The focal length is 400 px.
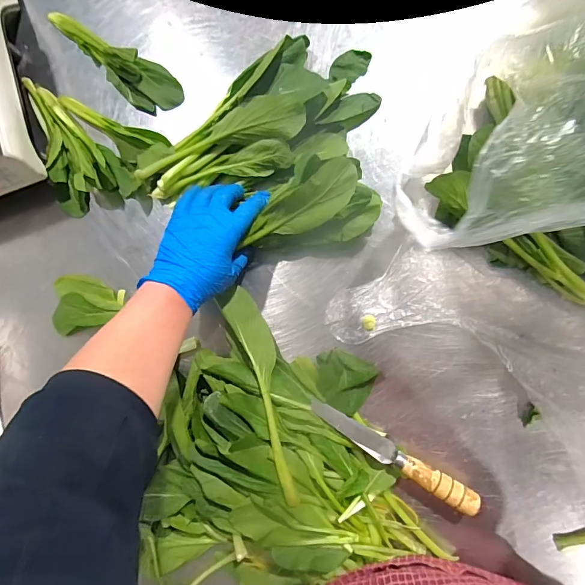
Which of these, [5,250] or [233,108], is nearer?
[233,108]

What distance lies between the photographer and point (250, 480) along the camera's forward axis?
0.440 m

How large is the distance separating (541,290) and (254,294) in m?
0.335

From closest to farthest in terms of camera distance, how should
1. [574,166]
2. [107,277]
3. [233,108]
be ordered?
[574,166]
[233,108]
[107,277]

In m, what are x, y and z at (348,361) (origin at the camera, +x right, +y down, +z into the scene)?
(0.065, 0.081, 0.463)

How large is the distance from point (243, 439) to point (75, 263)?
33.4cm

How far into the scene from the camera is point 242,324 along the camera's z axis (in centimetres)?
47.7

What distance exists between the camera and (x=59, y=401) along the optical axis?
27.8cm

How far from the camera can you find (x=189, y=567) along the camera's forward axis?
1.621 ft

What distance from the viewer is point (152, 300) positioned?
37.9cm

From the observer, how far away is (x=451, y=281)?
0.466 meters

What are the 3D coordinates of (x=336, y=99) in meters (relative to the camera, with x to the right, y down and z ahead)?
(0.052, -0.230, 0.471)

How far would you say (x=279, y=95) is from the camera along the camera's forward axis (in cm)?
45.5

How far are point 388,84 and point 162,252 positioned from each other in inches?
13.35

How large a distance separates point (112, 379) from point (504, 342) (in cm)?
40.9

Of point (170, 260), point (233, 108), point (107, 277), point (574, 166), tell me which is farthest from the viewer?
point (107, 277)

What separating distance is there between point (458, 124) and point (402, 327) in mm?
238

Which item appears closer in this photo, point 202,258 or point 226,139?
point 202,258

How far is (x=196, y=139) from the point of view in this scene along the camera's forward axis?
484 mm

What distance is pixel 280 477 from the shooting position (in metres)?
0.436

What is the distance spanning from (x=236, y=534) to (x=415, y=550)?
0.205m

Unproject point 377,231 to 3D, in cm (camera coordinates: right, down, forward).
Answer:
(10.4, -7.4, 48.2)
